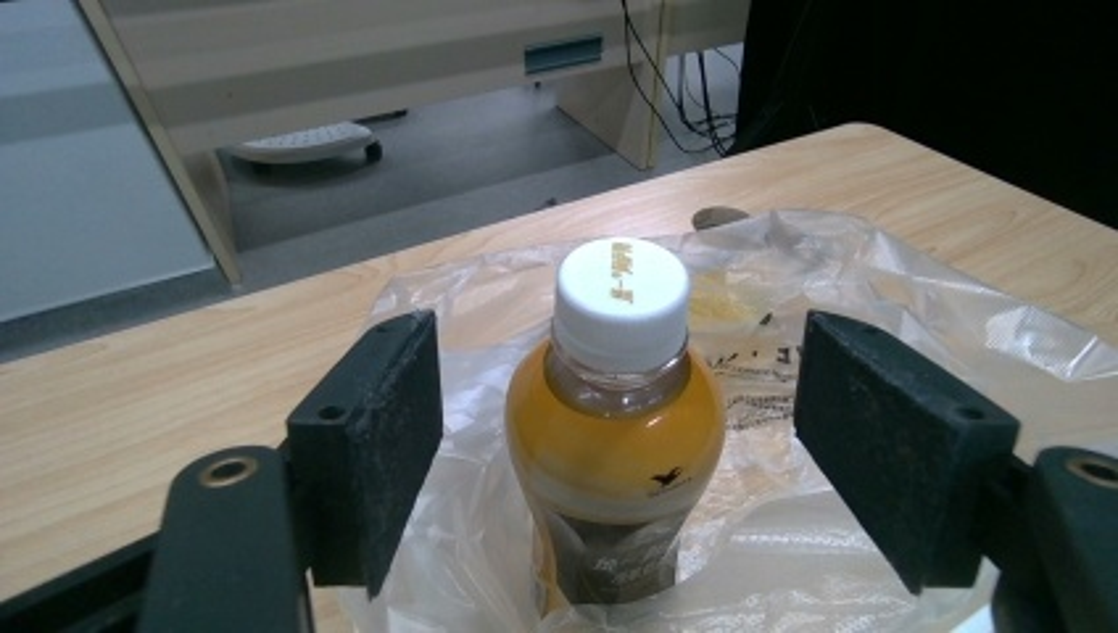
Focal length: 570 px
**How far should the jaws open to grab the bottle (mm)? Roughly is fine. Digits only.**
55

**Find the true width of the white cap. (Unit: mm) Roughly is fine. Digits only.**
27

**How far into the scene is the bottle, counting from the camera (mm)? Roughly is fine. Digits only.**
132

